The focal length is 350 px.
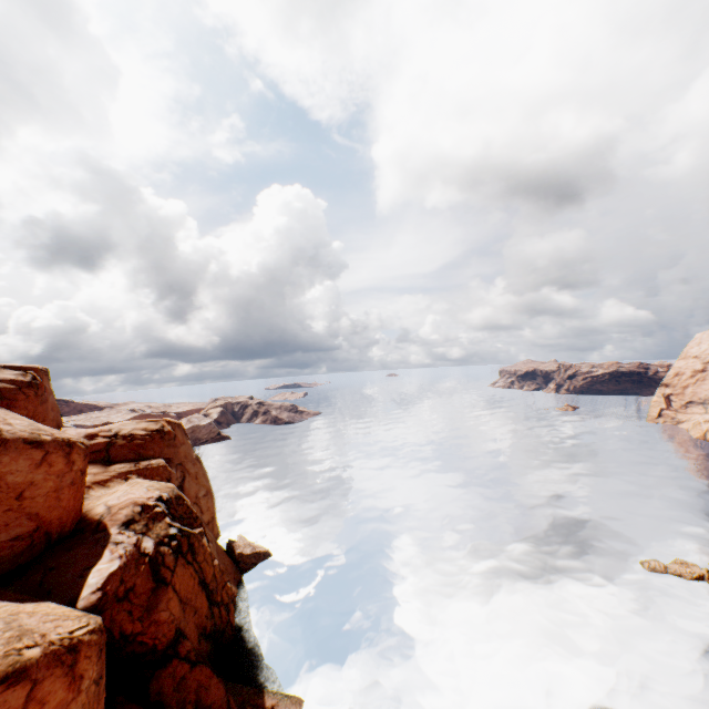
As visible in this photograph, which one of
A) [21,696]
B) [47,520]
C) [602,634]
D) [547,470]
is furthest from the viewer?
[547,470]

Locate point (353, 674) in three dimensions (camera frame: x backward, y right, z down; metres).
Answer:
(-30.27, -0.05, 27.29)

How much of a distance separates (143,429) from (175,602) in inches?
1120

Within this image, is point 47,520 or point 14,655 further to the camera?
point 47,520

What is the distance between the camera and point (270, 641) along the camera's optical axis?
3434 centimetres

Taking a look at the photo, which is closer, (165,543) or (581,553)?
(165,543)

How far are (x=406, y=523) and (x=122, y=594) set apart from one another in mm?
41466

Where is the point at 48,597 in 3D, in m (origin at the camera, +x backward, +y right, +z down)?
(-22.88, -19.77, 15.69)

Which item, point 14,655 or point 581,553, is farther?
point 581,553

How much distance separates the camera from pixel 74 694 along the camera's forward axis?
1748 centimetres

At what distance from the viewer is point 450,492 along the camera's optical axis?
6681 centimetres

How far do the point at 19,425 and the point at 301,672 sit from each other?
30.8 meters

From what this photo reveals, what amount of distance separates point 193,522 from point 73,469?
37.8 feet

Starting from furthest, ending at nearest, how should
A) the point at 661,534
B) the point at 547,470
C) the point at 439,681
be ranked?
the point at 547,470 → the point at 661,534 → the point at 439,681

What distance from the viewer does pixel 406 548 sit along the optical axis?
48844mm

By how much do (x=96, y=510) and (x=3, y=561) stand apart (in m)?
6.83

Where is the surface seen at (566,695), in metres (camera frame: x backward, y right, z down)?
(-27.27, 16.32, 26.20)

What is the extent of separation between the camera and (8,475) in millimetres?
24734

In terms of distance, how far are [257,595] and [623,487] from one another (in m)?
63.8

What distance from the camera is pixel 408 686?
28859 millimetres

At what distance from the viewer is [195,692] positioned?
24.5m

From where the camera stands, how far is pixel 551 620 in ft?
113

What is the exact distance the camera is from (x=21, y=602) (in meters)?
19.8
